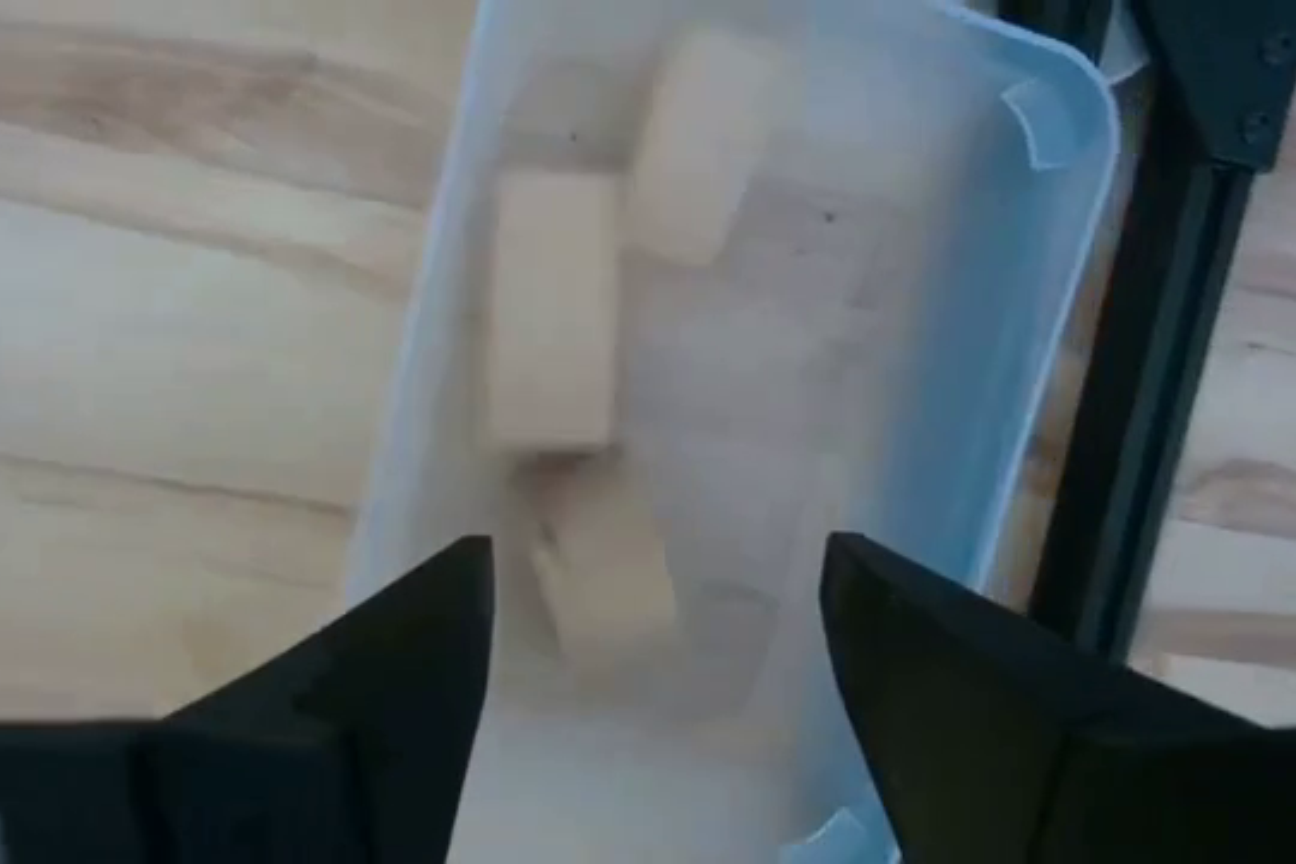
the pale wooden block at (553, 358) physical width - 2.7 cm
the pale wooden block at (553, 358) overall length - 5.9 cm
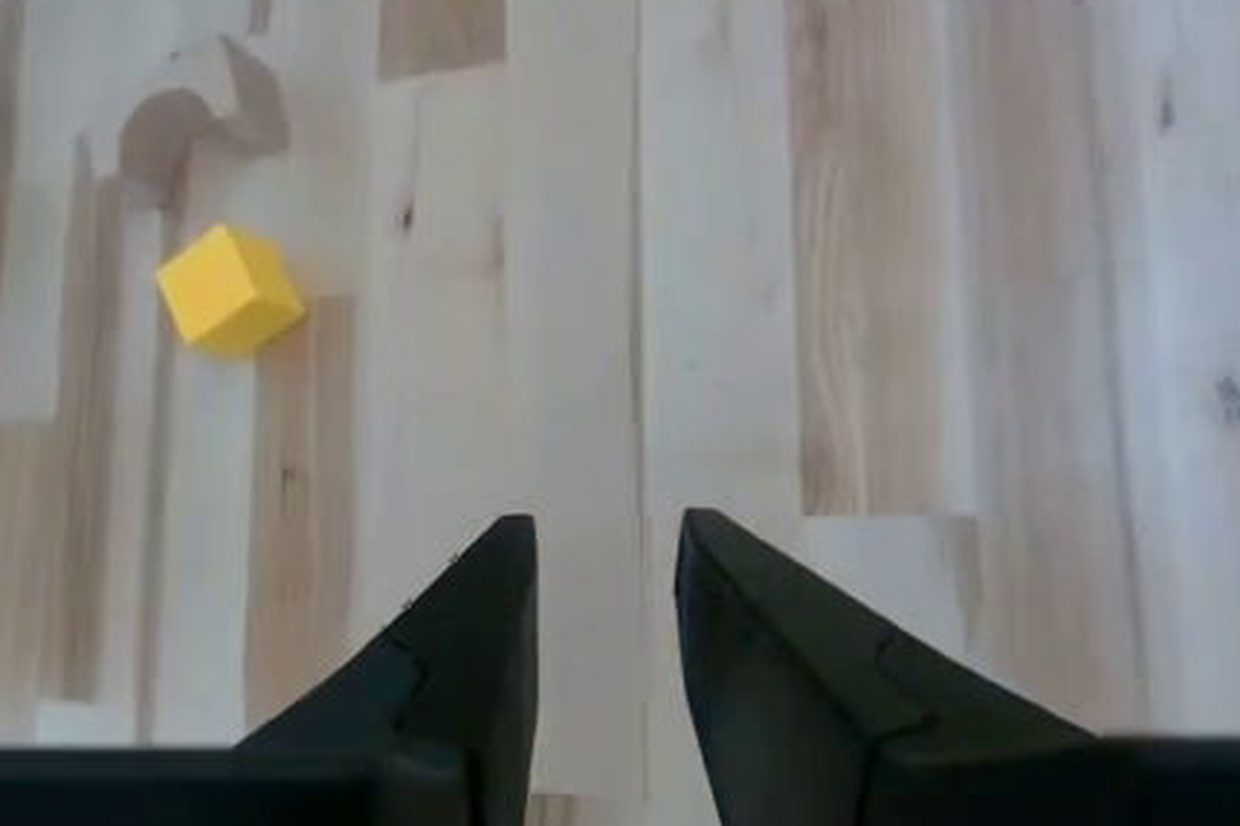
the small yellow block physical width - 3.8 cm
